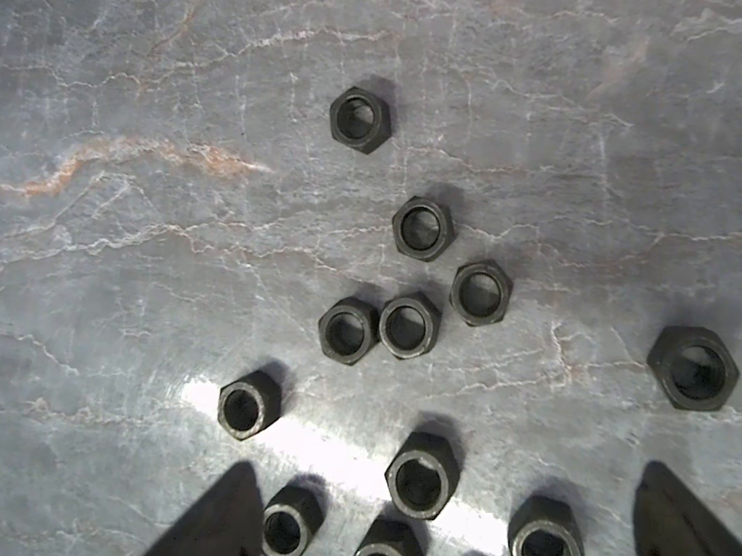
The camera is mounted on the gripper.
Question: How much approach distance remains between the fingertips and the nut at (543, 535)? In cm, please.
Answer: 4.6 centimetres.

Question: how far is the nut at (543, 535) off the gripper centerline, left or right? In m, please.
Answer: Right: 0.036 metres.

